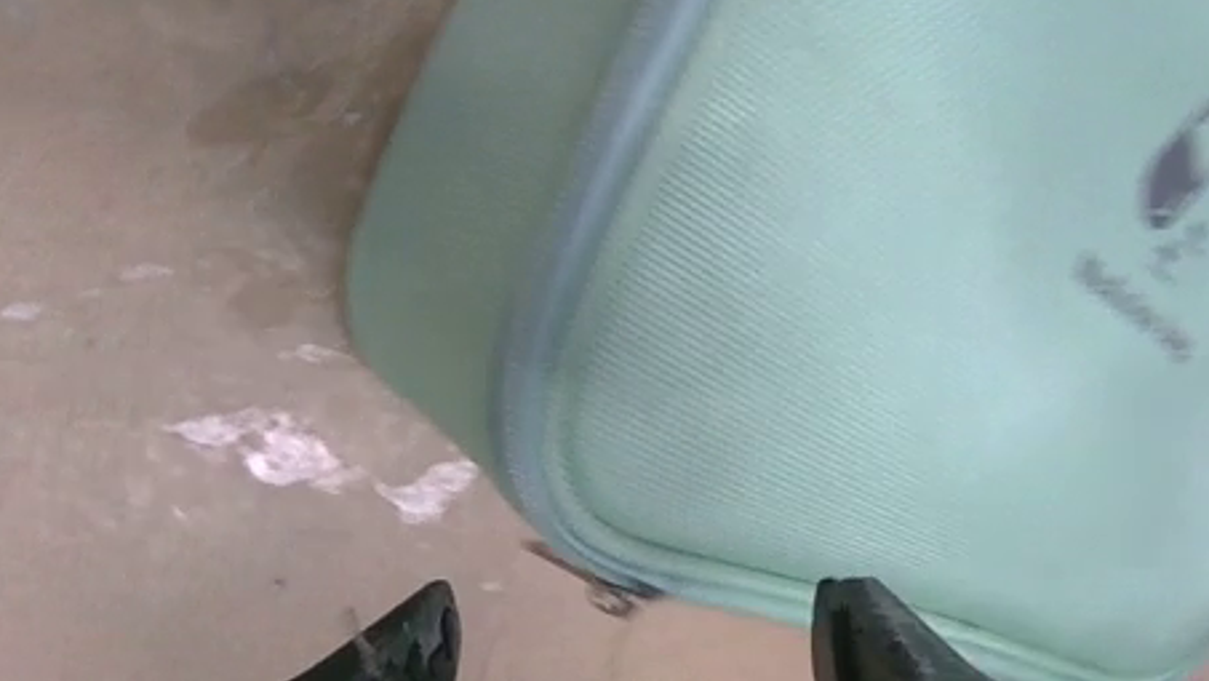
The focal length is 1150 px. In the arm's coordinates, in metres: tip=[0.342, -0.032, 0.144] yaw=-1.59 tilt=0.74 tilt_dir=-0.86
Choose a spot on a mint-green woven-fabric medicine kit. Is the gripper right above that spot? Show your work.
Mint-green woven-fabric medicine kit: pixel (948, 110)
Going straight down, the gripper lands at: (506, 479)
Offset right in the picture ≈ 0.081 m
Offset up in the picture ≈ 0.054 m
Picture right, in the arm's axes = (cos(yaw), sin(yaw)) = (cos(-1.59), sin(-1.59)) = (-0.019, -1.000)
Picture up, in the arm's axes = (-sin(yaw), cos(yaw)) = (1.000, -0.019)
Move = offset right × picture right + offset up × picture up = 0.081 × (-0.019, -1.000) + 0.054 × (1.000, -0.019) = (0.052, -0.082) m
Goal = tip + move = (0.342, -0.032) + (0.052, -0.082) = (0.394, -0.114) m
Distance to move = √(0.052² + (-0.082)²) = 0.097 m
Lined up (within 0.02 m)? 0.097 ≥ 0.02, so no
